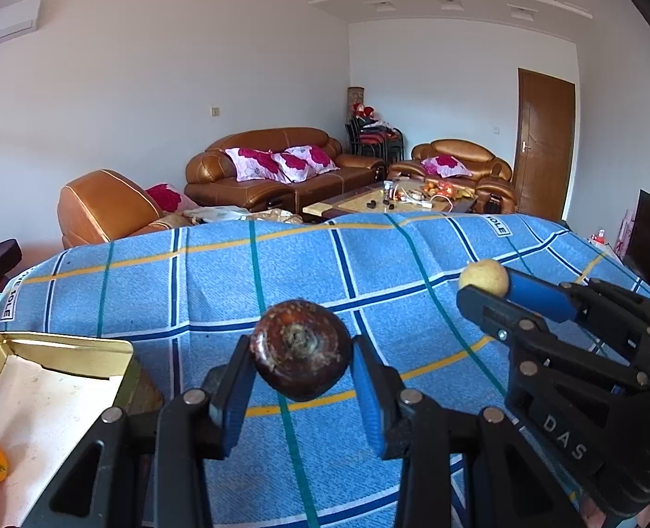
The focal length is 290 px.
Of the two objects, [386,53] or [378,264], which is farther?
[386,53]

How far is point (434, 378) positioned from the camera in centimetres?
18.8

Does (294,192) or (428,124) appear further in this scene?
(428,124)

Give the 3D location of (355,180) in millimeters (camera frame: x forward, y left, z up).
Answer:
(2823, -317, 854)

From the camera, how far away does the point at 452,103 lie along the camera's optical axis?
10.564 ft

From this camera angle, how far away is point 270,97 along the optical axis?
277.5 centimetres

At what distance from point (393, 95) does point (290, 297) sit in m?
4.338

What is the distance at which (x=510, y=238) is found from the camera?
31.6 centimetres

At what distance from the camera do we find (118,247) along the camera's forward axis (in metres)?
0.237

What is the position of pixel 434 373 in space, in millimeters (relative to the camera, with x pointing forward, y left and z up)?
(192, -84, -81)

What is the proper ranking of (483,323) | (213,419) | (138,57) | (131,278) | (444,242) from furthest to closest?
(138,57) → (444,242) → (131,278) → (483,323) → (213,419)

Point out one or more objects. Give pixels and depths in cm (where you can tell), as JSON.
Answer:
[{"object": "blue checked cloth", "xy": [264, 269], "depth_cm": 24.4}, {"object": "coffee table", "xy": [358, 203], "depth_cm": 164.2}, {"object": "dark brown round fruit", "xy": [301, 348], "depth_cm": 10.2}, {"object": "gold tin box", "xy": [55, 348]}, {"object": "brown door", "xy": [543, 144]}]

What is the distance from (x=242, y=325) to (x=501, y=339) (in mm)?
185

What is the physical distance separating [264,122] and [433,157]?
6.927ft

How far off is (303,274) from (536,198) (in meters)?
4.336

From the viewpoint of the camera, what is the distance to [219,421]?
0.067m

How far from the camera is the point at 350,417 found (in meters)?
0.165

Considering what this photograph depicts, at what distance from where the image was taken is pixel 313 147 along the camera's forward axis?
112.13 inches
